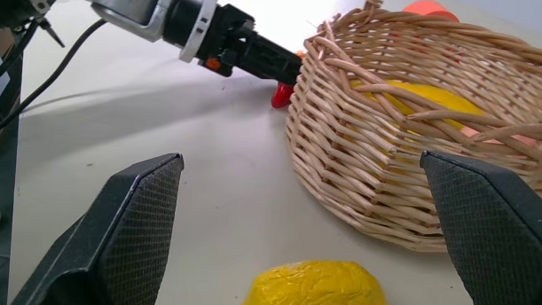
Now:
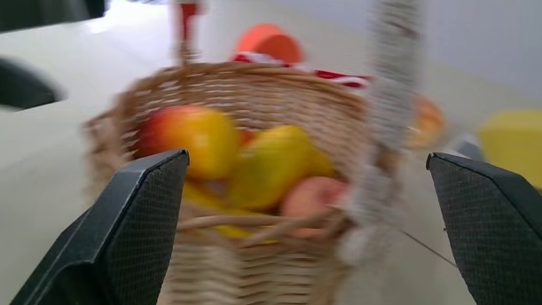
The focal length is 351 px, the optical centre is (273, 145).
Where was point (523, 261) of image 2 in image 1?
on the gripper
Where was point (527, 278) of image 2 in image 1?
on the gripper
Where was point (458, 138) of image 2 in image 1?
out of view
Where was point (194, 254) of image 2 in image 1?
[399, 136]
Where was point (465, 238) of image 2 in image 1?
on the gripper
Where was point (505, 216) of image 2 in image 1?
on the gripper
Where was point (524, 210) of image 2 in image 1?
on the gripper
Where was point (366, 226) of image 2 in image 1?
out of view
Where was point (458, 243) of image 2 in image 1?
on the gripper
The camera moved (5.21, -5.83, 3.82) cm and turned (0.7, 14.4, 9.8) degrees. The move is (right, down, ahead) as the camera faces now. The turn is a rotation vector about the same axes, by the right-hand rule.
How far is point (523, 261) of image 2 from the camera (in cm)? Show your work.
In image 1: it moves with the camera, so can't triangulate
Depth by eye ≈ 6.3 cm
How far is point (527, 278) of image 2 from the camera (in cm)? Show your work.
In image 1: it moves with the camera, so can't triangulate
Depth by eye ≈ 6.2 cm
